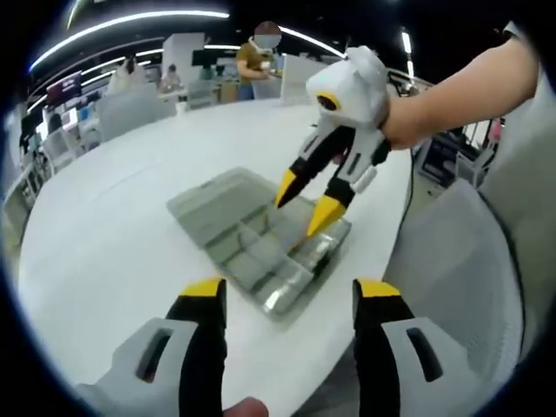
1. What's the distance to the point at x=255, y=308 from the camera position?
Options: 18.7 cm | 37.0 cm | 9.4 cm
18.7 cm
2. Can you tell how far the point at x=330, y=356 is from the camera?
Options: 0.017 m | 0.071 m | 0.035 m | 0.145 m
0.145 m
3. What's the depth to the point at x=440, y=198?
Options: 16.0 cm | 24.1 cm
24.1 cm
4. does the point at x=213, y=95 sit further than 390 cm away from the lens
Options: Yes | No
No
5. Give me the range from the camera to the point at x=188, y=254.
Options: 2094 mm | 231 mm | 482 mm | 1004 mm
231 mm
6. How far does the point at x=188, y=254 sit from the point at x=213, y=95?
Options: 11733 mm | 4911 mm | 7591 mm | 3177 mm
3177 mm
